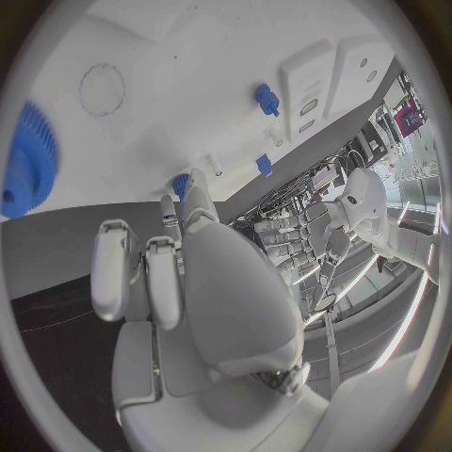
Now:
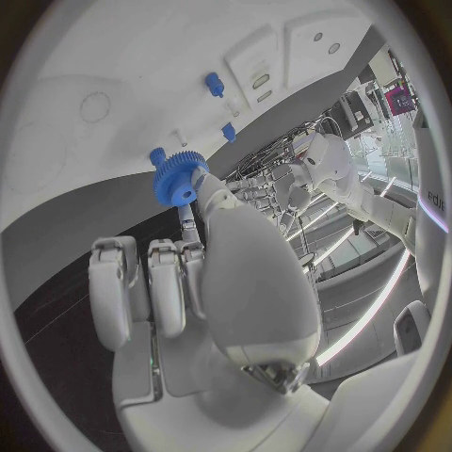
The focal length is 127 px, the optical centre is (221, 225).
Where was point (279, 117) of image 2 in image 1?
[308, 151]
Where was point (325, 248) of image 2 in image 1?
[342, 286]
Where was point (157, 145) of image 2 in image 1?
[184, 170]
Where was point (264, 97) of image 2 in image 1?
[306, 127]
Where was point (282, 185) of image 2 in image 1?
[318, 227]
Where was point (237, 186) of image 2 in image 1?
[267, 228]
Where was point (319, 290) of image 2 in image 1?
[336, 331]
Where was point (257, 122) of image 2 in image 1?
[289, 156]
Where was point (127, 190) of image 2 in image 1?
[142, 219]
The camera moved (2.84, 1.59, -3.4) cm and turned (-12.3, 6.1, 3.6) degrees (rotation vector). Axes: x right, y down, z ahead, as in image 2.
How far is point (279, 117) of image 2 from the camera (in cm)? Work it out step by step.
Same point in image 1: (308, 151)
Lens distortion: too large to triangulate
Estimated depth: about 27.0 cm
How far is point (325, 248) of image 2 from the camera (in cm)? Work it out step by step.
Same point in image 1: (342, 286)
Lens distortion: too large to triangulate
Estimated depth: about 334.3 cm
